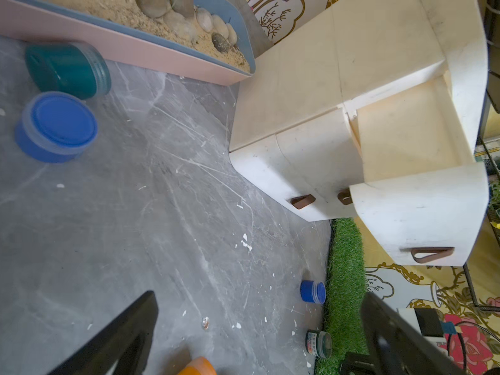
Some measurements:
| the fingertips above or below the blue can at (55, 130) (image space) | below |
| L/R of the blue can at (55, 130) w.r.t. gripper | left |
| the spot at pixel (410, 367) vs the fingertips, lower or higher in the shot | lower |
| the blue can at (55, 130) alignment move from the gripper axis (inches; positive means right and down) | [-4.6, -2.3] |
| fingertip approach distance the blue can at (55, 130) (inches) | 2.4 |
